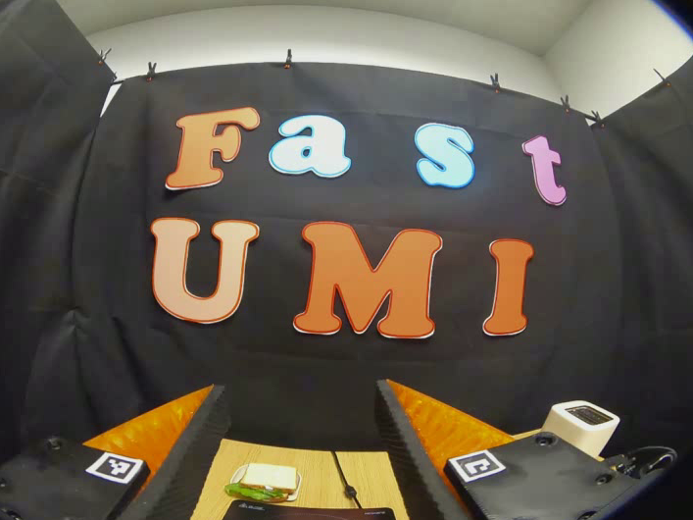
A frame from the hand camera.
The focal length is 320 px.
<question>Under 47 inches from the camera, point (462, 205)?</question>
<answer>Yes</answer>
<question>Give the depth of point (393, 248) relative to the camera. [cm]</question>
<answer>77.3</answer>
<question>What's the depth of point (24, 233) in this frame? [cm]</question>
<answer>47.5</answer>
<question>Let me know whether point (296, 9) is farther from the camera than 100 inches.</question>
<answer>No</answer>
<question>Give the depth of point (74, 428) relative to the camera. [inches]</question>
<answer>19.5</answer>
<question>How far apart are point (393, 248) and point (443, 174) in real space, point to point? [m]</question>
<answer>0.284</answer>
